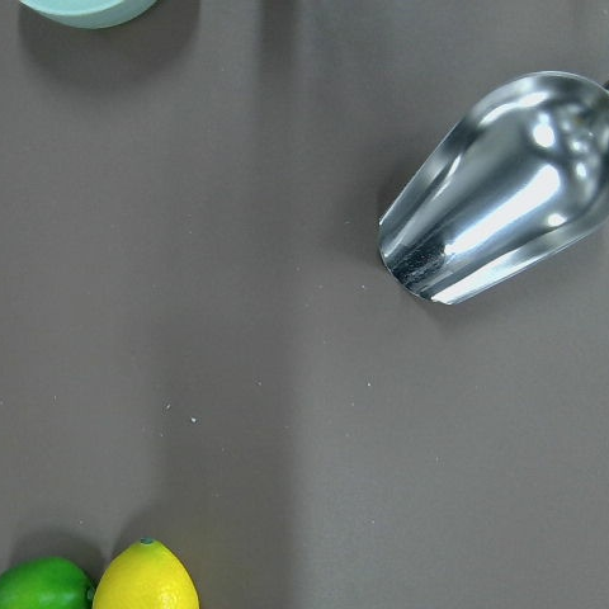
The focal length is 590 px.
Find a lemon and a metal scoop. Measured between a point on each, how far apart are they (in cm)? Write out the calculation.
Lemon: pixel (146, 577), depth ≈ 35.2 cm
Metal scoop: pixel (529, 174), depth ≈ 34.1 cm
Difference across the image ≈ 32.9 cm
Depth difference = 35.2 - 34.1 = 1.1 cm
Straight-line distance = √(difference across the image² + depth difference²) = √(32.9² + 1.1²) = 32.9 cm
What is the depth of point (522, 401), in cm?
36.1
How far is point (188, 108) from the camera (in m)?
0.405
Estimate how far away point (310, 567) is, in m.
0.379
